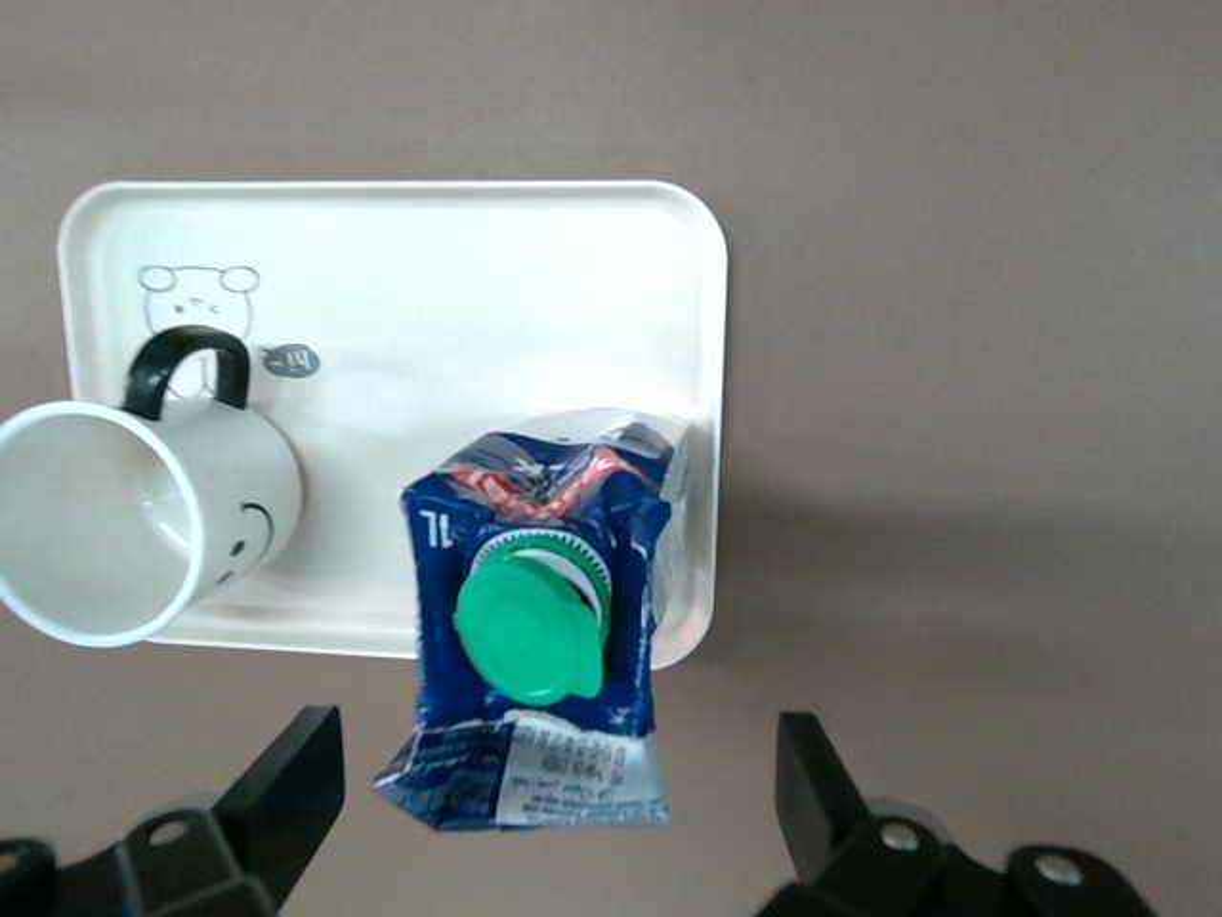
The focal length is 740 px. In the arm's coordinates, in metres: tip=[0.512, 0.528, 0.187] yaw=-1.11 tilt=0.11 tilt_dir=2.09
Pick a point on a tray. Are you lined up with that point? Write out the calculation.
Tray: at (413, 316)
Where the gripper would land: (569, 723)
Error right in the image ≈ -0.099 m
Error up in the image ≈ 0.106 m
Image right, in the arm's axes = (cos(yaw), sin(yaw)) = (cos(-1.11), sin(-1.11)) = (0.445, -0.896)
Image up, in the arm's axes = (-sin(yaw), cos(yaw)) = (0.896, 0.445)
Move = error right × image right + error up × image up = -0.099 × (0.445, -0.896) + 0.106 × (0.896, 0.445) = (0.051, 0.136) m
New position = tip + move = (0.512, 0.528) + (0.051, 0.136) = (0.563, 0.664) m
Length of the move = √(0.051² + 0.136²) = 0.145 m
Lined up (within 0.02 m)? 0.145 ≥ 0.02, so no
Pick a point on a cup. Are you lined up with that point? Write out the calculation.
Cup: at (149, 501)
Where the gripper would land: (569, 723)
Error right in the image ≈ -0.222 m
Error up in the image ≈ 0.022 m
Image right, in the arm's axes = (cos(yaw), sin(yaw)) = (cos(-1.11), sin(-1.11)) = (0.445, -0.896)
Image up, in the arm's axes = (-sin(yaw), cos(yaw)) = (0.896, 0.445)
Move = error right × image right + error up × image up = -0.222 × (0.445, -0.896) + 0.022 × (0.896, 0.445) = (-0.079, 0.209) m
New position = tip + move = (0.512, 0.528) + (-0.079, 0.209) = (0.433, 0.737) m
Length of the move = √((-0.079)² + 0.209²) = 0.223 m
Lined up (within 0.02 m)? 0.223 ≥ 0.02, so no
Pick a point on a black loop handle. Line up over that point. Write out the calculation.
Black loop handle: at (167, 348)
Where the gripper would land: (569, 723)
Error right in the image ≈ -0.172 m
Error up in the image ≈ 0.091 m
Image right, in the arm's axes = (cos(yaw), sin(yaw)) = (cos(-1.11), sin(-1.11)) = (0.445, -0.896)
Image up, in the arm's axes = (-sin(yaw), cos(yaw)) = (0.896, 0.445)
Move = error right × image right + error up × image up = -0.172 × (0.445, -0.896) + 0.091 × (0.896, 0.445) = (0.005, 0.195) m
New position = tip + move = (0.512, 0.528) + (0.005, 0.195) = (0.517, 0.723) m
Length of the move = √(0.005² + 0.195²) = 0.195 m
Lined up before the move (within 0.02 m)? 0.195 ≥ 0.02, so no
